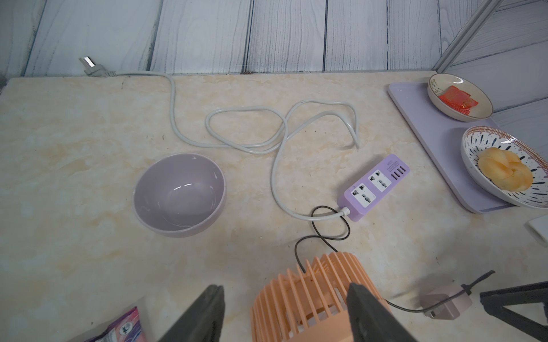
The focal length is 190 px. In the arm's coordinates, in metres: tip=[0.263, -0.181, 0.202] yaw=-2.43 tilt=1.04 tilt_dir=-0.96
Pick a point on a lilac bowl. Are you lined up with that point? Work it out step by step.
Lilac bowl: pixel (178, 195)
Where the gripper would land if lowered straight down: (260, 292)
Offset right in the picture: about -0.126 m
Offset up in the picture: about 0.125 m
Picture right, in the arm's axes = (cos(yaw), sin(yaw)) = (cos(-2.43), sin(-2.43)) = (-0.757, -0.653)
Picture up, in the arm's axes = (-sin(yaw), cos(yaw)) = (0.653, -0.757)
Move = offset right * picture right + offset up * picture up = -0.126 * (-0.757, -0.653) + 0.125 * (0.653, -0.757) = (0.177, -0.012) m
Goal = tip + move = (0.263, -0.181) + (0.177, -0.012) = (0.440, -0.193) m
Length of the move = sqrt(0.177^2 + (-0.012)^2) = 0.177 m
Lined up (within 0.02 m)? 0.177 >= 0.02, so no
